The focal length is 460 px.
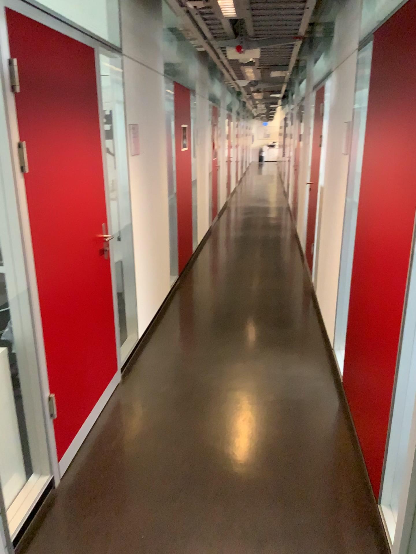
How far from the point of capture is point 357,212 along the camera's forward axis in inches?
88.0

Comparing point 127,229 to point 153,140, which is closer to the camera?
point 127,229

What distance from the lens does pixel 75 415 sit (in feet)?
8.15

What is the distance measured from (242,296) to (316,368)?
1.62 meters

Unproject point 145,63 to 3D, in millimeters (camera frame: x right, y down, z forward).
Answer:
(-488, -1642, 3643)

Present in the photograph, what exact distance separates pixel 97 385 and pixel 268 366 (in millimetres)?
1267

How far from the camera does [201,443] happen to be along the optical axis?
2.55 metres

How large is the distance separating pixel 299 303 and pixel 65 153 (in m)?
3.06

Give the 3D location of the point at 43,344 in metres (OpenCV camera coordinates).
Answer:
(-0.73, 0.33, 2.05)

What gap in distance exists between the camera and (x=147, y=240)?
13.0ft

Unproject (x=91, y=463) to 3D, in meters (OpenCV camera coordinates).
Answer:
(-0.60, 1.00, 2.41)

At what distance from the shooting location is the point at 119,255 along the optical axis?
3145mm

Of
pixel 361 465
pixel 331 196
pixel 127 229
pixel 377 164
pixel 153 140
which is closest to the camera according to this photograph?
pixel 377 164

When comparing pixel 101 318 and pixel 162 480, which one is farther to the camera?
pixel 101 318

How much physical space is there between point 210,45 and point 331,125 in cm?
117

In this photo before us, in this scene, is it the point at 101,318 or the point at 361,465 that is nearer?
the point at 361,465

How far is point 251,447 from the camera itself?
2.51 meters

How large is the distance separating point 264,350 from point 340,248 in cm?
102

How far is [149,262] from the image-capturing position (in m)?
4.00

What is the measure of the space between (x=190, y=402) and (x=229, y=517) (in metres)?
0.94

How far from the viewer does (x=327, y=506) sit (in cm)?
211

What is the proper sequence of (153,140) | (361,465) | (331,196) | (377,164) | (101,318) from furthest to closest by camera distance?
(153,140), (331,196), (101,318), (361,465), (377,164)

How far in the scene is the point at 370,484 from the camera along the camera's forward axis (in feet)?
6.83
